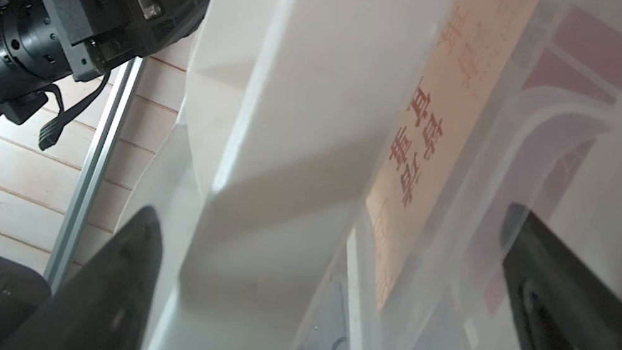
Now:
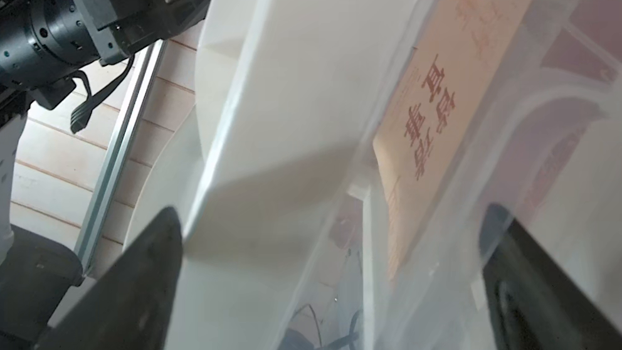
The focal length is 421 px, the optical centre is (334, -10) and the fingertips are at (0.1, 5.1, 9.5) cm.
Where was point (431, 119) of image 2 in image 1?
[418, 144]
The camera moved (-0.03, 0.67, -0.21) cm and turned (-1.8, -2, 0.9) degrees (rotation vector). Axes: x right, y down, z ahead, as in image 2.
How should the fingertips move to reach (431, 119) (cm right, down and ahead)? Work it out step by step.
Same point in image 1: (418, 144)
Lens distortion: small, but non-square pixels can throw off triangulation
Estimated depth ≈ 12.3 cm
Right of the camera ≈ 2.8 cm
Down from the camera ≈ 3.5 cm
Offset = (right, down, depth) - fingertips = (2.8, 3.5, 12.3) - (0.1, 5.1, 9.5) = (2.7, -1.6, 2.8) cm
Would closing now pinch that exact spot? no
